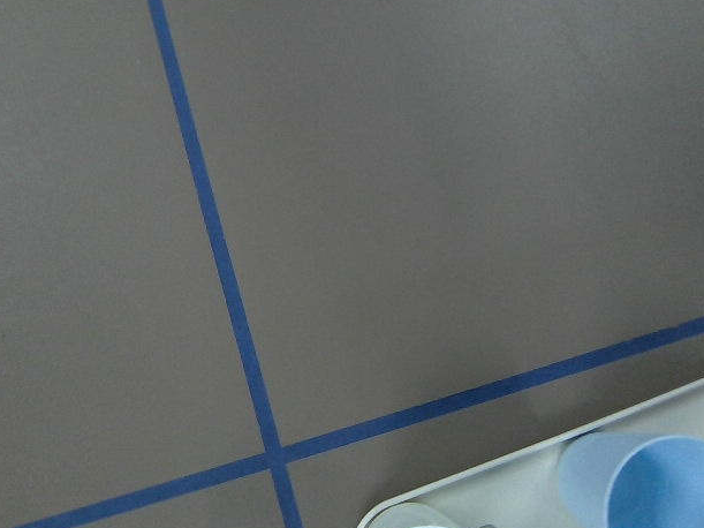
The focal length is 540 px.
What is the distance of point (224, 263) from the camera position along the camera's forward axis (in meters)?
0.35

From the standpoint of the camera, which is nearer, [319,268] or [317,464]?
[317,464]

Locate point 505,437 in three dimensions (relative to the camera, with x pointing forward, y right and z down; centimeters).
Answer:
(33.0, 9.4, 10.7)

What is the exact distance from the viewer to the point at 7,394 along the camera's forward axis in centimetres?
33.1

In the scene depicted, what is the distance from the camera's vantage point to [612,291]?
34.7 centimetres

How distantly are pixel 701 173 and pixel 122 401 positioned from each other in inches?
16.06

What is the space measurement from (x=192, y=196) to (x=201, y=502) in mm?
191

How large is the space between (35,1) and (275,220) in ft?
0.78

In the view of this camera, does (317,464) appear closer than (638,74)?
Yes

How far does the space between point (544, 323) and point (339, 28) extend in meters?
0.25

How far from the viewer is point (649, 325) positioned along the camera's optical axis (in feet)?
1.13

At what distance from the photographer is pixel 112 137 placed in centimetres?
36.2

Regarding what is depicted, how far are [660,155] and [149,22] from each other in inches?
14.47

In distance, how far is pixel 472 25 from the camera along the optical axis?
380 millimetres

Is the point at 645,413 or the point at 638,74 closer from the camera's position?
the point at 645,413

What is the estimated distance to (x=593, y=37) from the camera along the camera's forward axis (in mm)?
380

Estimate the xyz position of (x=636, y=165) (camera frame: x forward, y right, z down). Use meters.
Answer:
(0.363, 0.194, -0.067)

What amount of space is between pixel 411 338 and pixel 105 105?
0.26m

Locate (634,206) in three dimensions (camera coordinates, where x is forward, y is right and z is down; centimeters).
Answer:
(35.8, 19.0, -3.8)

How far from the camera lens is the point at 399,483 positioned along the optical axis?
32.4 cm

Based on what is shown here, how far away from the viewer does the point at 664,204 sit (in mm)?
358
